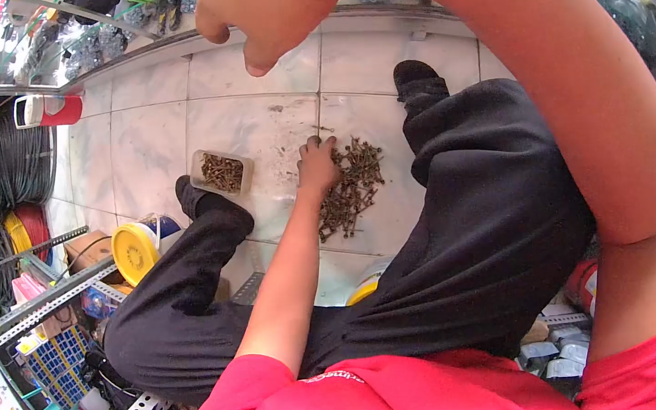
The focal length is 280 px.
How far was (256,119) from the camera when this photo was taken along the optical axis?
695 millimetres

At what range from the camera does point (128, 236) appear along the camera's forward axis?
643 millimetres

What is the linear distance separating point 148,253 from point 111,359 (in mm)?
393

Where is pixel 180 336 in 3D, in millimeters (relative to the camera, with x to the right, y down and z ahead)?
(-226, 210, 358)

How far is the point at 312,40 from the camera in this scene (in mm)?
625

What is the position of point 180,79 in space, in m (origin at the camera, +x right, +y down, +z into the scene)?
(-0.452, -0.383, 0.711)

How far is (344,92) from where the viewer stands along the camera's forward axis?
643 mm

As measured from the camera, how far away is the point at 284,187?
2.342 ft

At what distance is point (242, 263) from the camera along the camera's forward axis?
811 millimetres

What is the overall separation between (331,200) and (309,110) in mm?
230

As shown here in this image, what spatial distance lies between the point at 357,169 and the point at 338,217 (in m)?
0.130

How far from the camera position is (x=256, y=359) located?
0.288 meters

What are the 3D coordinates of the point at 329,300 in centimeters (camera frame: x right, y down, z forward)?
(0.6, 27.3, 76.6)

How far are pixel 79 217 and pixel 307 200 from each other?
1.294 metres

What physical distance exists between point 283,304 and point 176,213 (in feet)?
1.961

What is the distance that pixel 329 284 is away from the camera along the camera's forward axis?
29.81 inches

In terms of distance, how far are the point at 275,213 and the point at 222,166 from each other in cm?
18.8

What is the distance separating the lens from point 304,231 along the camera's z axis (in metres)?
0.469
